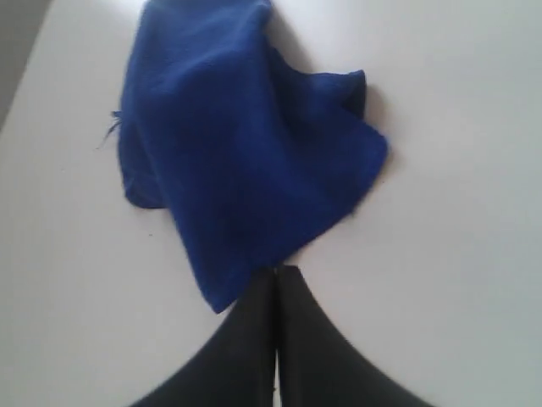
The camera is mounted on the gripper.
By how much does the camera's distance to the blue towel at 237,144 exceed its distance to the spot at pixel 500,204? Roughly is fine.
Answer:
2 inches
